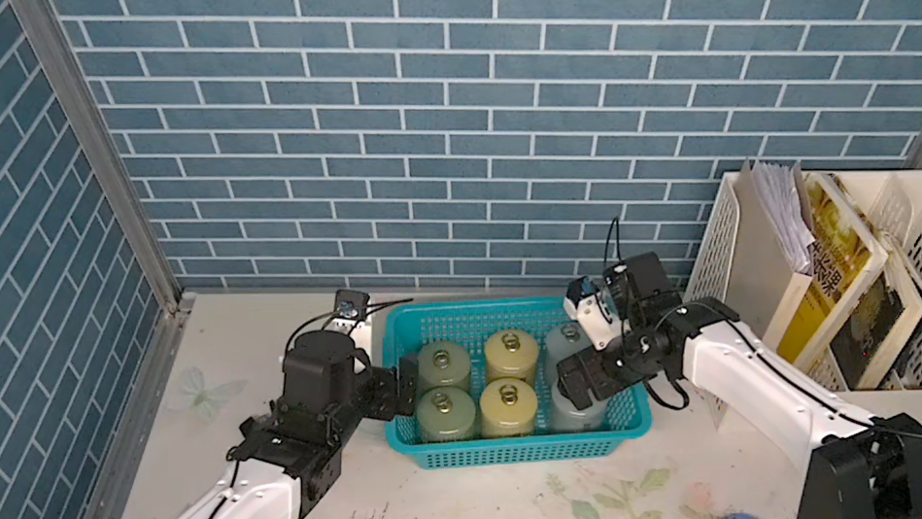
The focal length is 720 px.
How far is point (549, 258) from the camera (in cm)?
122.8
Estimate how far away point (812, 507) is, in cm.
55.2
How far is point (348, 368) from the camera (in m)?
0.68
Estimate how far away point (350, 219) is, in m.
1.16
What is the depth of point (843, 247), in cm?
95.2
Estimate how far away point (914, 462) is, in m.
0.55
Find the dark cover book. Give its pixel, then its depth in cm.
(889, 307), 95.4 cm
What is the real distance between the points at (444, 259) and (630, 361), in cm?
50.5
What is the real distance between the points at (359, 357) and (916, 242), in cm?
89.9
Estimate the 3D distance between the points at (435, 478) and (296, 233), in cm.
48.4
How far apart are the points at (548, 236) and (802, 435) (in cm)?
68.8
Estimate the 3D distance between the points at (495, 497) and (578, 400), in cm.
20.4
